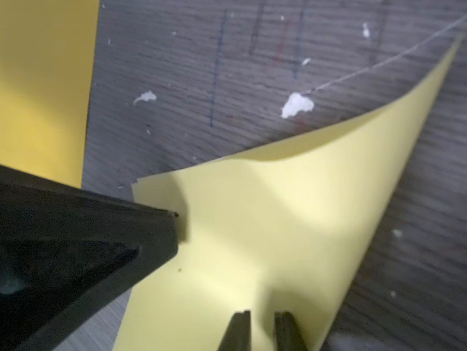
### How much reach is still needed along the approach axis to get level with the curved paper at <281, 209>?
0.013 m.

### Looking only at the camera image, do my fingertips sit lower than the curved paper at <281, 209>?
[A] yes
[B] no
A

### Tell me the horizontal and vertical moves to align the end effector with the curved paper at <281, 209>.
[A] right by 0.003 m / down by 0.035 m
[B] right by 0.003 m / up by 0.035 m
B

